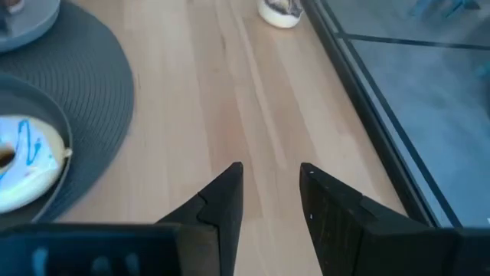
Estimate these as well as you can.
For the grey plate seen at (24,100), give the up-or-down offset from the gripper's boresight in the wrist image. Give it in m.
up: 0.005 meters
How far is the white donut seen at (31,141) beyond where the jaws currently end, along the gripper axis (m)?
about 0.091 meters
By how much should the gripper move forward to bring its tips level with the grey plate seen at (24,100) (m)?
about 0.143 meters
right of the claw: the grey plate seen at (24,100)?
no
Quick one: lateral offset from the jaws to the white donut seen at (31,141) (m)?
left: 0.187 meters
